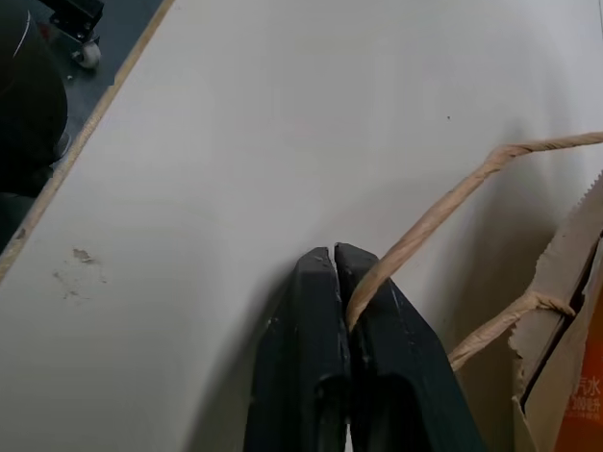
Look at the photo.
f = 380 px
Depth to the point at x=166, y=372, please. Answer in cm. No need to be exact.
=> 8
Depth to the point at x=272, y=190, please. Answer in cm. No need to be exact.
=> 10
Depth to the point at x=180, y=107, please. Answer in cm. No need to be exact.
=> 9
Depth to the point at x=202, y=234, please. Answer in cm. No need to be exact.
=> 9
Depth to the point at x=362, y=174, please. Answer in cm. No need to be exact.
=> 12
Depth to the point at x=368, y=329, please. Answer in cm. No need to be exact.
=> 7
